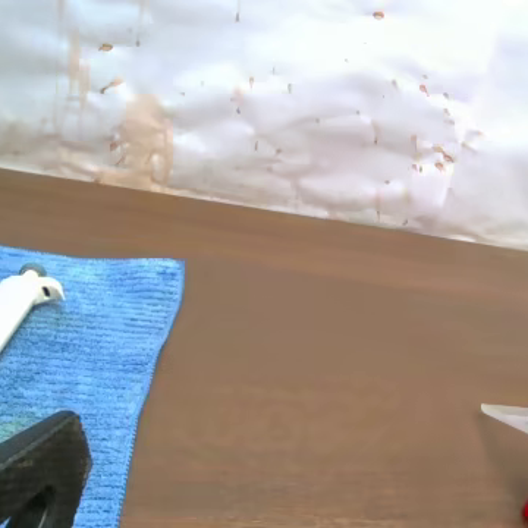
hand lateral shift for the cloth at pixel (65,338) (metres; positive means right) ... -0.19
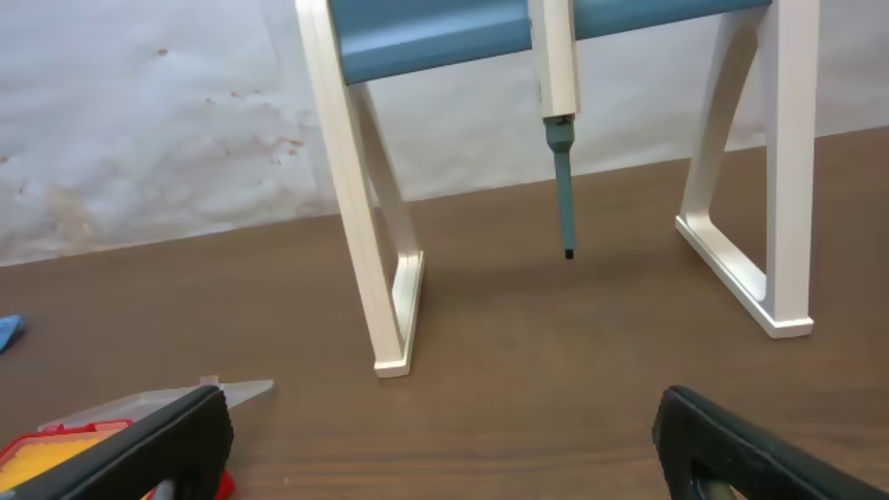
hand lateral shift for the pipette at pixel (557,125) (metres; count right as positive) ... +0.07
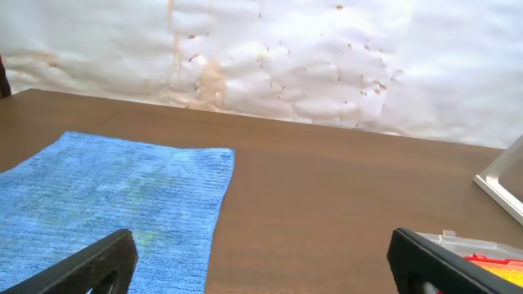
hand lateral shift for the cloth at pixel (106,205) (metres; positive means right) ... -0.20
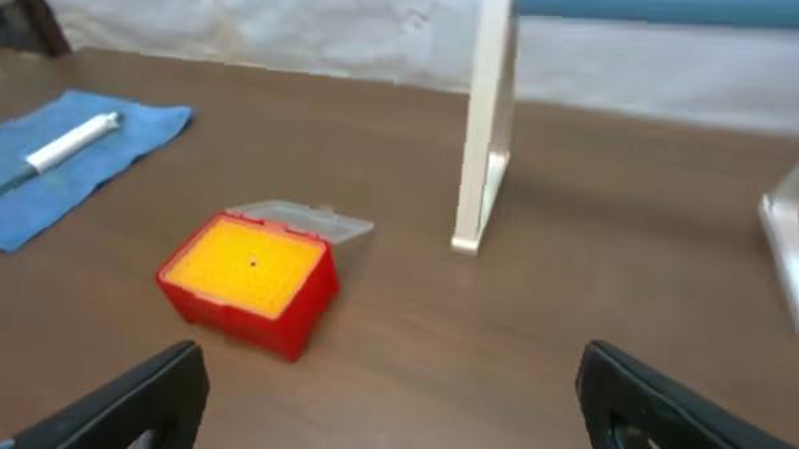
hand lateral shift for the box at pixel (250,280) (metres; positive means right) ... -0.12
